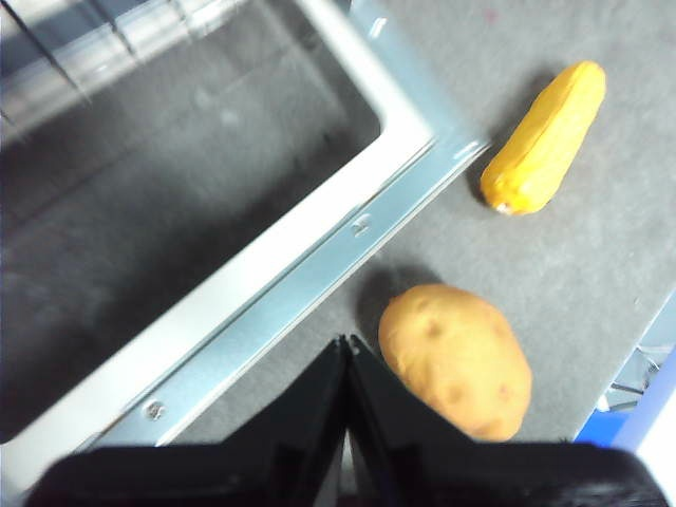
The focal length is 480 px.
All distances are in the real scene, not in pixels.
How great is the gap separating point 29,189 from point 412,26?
0.243 m

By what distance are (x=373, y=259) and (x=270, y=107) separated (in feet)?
0.349

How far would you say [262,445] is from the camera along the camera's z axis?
0.249ft

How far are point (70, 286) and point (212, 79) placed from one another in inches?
5.15

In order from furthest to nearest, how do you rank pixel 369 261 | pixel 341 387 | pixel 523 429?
pixel 523 429, pixel 369 261, pixel 341 387

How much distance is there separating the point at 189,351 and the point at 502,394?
0.151 m

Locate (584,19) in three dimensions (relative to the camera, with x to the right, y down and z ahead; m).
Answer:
(0.185, -0.182, 0.373)

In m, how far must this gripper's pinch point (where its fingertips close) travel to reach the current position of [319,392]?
0.028

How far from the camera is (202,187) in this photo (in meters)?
0.257

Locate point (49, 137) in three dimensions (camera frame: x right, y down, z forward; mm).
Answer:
(-144, -57, 234)

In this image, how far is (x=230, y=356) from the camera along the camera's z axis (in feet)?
0.689

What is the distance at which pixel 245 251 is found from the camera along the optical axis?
0.726 ft

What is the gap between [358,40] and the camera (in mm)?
254

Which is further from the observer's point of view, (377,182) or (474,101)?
(474,101)

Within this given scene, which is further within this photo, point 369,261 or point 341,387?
point 369,261

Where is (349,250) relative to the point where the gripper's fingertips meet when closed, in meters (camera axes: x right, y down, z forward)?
(0.000, -0.031, 0.112)

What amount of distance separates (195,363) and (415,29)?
0.249 meters

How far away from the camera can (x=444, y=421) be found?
0.277 ft

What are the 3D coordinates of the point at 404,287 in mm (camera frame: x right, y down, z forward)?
(36, 21, 293)

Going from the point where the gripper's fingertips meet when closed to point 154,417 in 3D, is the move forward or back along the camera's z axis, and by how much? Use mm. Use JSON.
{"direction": "forward", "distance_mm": 73}

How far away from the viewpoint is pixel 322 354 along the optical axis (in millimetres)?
116

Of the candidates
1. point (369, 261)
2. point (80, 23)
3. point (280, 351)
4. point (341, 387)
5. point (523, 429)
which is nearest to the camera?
point (341, 387)

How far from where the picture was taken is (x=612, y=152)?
36.8 cm

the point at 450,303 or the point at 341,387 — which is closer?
the point at 341,387

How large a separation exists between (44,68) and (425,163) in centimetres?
18.5

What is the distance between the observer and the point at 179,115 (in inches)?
10.10

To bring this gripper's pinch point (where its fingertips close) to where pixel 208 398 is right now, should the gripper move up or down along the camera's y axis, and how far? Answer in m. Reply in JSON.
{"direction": "down", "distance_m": 0.032}
